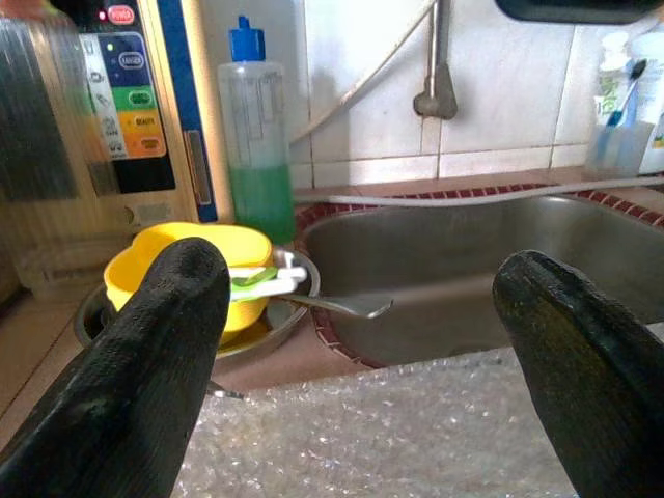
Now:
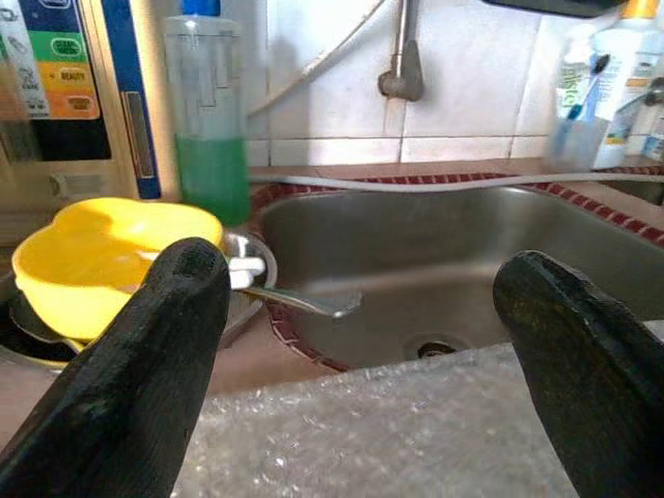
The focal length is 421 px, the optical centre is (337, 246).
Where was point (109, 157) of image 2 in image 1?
[174, 187]
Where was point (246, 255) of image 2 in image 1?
[291, 267]
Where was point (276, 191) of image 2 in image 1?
[319, 211]
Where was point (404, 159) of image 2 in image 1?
[442, 174]
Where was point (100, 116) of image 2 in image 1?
[166, 153]
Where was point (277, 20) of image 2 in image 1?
[316, 55]
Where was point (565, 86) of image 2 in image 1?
[603, 94]
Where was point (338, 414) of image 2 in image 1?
[374, 403]
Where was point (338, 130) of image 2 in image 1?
[377, 150]
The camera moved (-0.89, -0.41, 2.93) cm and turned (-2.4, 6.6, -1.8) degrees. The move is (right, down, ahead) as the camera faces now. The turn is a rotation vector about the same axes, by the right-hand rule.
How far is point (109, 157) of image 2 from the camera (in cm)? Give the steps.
Match in image 1: (174, 187)
Lens distortion: small
Corrected for the turn = (174, 187) rotated by (2.4, -6.6, 1.8) degrees = (116, 159)
Parallax in x = 116 − 109 = 7 px, too small to triangulate
Depth ≈ 33.7 cm
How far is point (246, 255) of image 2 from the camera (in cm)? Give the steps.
Match in image 1: (291, 267)
Lens distortion: small
Corrected for the turn = (291, 267) rotated by (2.4, -6.6, 1.8) degrees = (241, 247)
Parallax in y = 247 − 255 = -8 px, too small to triangulate
Depth ≈ 29.1 cm
